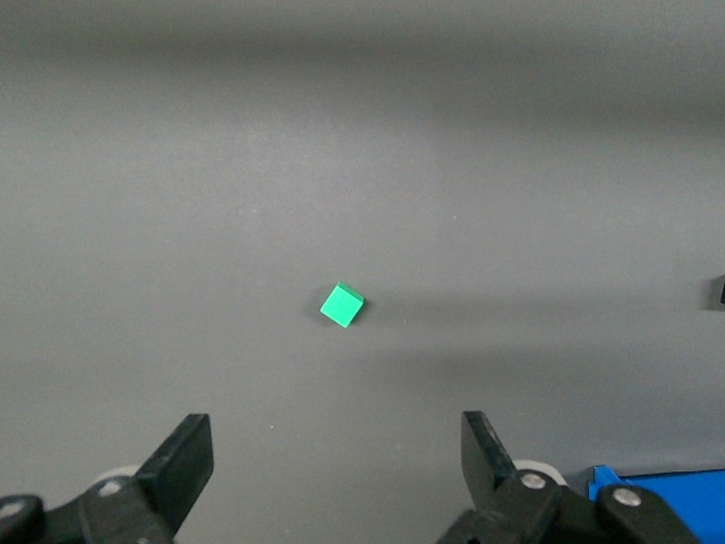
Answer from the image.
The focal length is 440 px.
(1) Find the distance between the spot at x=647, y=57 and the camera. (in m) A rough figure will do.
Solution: 0.49
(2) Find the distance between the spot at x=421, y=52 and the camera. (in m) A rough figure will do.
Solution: 0.49
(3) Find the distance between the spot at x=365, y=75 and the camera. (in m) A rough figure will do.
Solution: 0.49
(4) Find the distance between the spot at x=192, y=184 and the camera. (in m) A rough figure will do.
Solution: 0.51
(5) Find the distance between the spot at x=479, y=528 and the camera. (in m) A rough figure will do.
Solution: 0.08
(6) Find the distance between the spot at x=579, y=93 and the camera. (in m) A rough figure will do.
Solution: 0.49
